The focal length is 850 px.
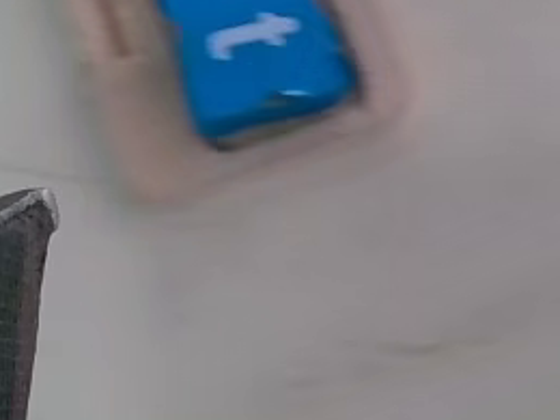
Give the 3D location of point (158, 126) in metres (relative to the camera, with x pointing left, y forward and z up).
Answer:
(0.024, 0.168, 0.017)

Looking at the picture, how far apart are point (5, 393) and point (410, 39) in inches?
4.59

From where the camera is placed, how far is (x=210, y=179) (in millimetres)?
165

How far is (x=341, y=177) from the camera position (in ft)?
0.543

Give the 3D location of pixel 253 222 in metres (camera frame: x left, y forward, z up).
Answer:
(0.005, 0.163, -0.002)

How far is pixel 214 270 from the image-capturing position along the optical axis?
161mm

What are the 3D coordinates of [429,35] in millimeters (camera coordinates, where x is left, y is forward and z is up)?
(-31, 173, 36)

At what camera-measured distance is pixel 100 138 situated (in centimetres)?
16.9

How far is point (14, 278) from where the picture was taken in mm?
88

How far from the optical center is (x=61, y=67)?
0.174 m

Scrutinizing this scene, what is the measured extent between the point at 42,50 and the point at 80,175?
29mm

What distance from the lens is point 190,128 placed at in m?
0.167

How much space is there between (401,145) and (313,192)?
0.020 metres

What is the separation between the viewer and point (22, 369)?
3.58 inches

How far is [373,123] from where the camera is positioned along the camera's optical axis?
16.8 centimetres
